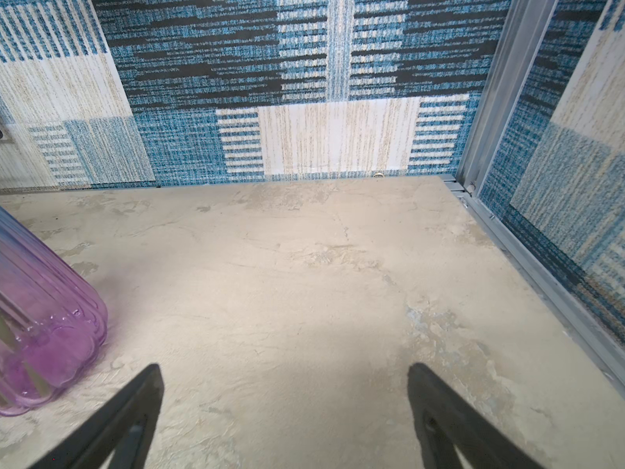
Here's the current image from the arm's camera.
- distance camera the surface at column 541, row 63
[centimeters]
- About 36.6 centimeters.
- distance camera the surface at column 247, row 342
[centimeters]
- About 23.6 centimeters.
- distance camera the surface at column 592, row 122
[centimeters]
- About 31.4 centimeters.
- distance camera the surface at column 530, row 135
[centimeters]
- About 38.8 centimeters.
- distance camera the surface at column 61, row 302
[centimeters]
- About 17.4 centimeters.
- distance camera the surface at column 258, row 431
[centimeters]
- About 18.6 centimeters.
